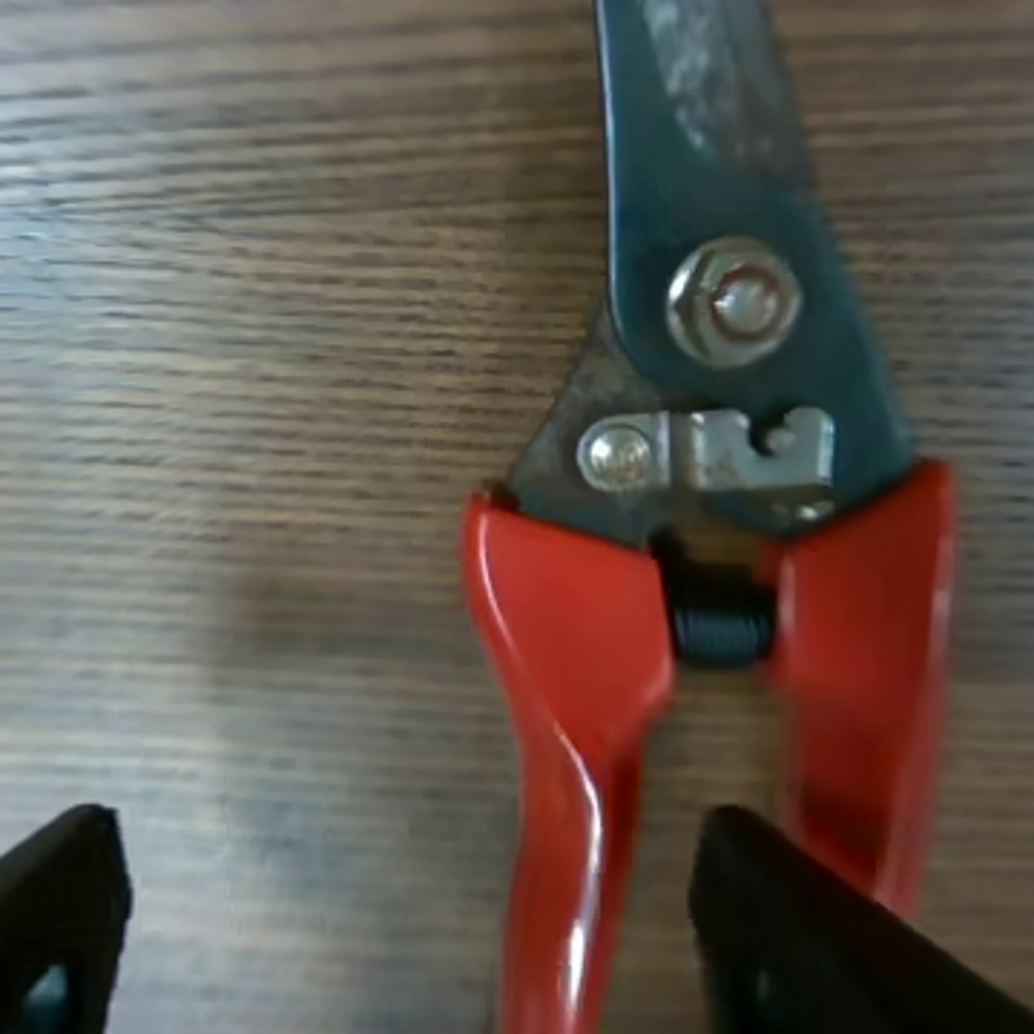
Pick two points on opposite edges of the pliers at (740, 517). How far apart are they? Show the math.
Physical span ≈ 4.9 cm
Edge pixels: (466, 517), (955, 517)
Apparent span = 955 - 466 = 489 px
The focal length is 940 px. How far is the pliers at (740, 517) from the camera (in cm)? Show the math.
Distance from the camera = focal length × physical span / apparent span = 940 × 4.9 / 489 = 9.4 cm
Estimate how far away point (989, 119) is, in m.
0.10
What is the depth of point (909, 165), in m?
0.10
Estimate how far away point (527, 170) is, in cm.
9.9
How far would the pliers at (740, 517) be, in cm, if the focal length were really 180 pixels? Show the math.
Distance from the camera = focal length × physical span / apparent span = 180 × 4.9 / 489 = 1.8 cm
